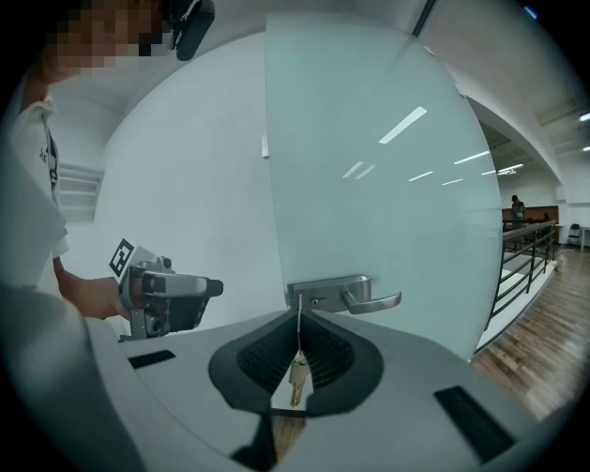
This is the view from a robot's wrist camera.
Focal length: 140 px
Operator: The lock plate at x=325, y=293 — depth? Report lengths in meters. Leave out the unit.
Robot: 0.270
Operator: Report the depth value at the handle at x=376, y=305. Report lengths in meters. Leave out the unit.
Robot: 0.221
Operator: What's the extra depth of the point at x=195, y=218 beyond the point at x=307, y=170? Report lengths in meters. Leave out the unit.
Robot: 0.192
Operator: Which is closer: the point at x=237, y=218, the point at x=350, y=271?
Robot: point at x=350, y=271
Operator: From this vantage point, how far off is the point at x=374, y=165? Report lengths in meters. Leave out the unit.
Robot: 0.271
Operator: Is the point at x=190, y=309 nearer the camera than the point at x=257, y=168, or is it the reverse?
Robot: point at x=190, y=309
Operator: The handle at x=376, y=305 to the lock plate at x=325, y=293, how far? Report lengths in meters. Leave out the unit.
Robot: 0.102
